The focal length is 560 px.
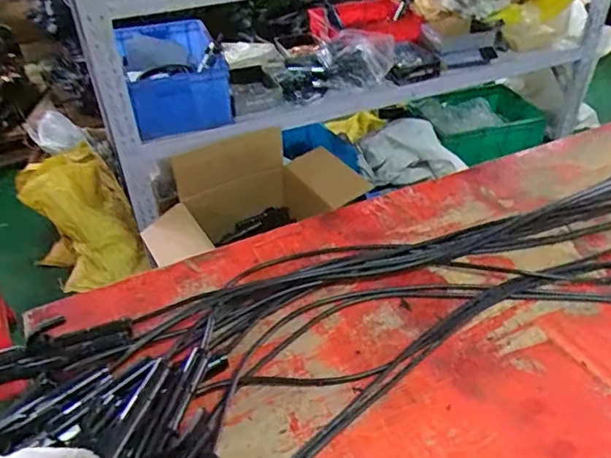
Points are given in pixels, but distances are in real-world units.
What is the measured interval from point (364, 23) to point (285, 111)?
0.72 meters

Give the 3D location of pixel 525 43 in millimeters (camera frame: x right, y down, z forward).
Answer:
(930, -783, 2369)

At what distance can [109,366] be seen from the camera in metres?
0.80

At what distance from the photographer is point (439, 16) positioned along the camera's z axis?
222.2cm

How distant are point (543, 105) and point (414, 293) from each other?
80.42 inches

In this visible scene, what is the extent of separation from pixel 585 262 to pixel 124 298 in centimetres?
79.0

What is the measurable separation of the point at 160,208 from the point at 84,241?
28.2 centimetres

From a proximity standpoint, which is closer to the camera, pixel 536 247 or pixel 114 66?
pixel 536 247

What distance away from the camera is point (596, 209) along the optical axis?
42.59 inches

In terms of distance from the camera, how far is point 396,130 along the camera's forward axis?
216.1cm

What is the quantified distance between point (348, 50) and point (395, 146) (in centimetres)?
44.2

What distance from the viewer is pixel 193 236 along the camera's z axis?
180.0 cm

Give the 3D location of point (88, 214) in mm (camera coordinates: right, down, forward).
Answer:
(-729, -48, 1891)

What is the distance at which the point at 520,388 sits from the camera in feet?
2.53

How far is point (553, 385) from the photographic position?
0.78 metres

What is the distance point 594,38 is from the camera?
2.30 meters

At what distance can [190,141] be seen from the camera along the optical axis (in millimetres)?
1642

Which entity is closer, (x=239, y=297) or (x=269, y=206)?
(x=239, y=297)

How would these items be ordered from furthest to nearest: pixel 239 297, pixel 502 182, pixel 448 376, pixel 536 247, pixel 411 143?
1. pixel 411 143
2. pixel 502 182
3. pixel 536 247
4. pixel 239 297
5. pixel 448 376

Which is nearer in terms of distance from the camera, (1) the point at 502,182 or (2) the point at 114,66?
(1) the point at 502,182

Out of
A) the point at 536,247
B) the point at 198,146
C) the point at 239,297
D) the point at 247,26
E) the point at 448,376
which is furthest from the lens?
the point at 247,26

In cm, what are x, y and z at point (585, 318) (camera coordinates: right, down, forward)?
(43.4, 13.9, 87.2)

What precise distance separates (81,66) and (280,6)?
0.95 m
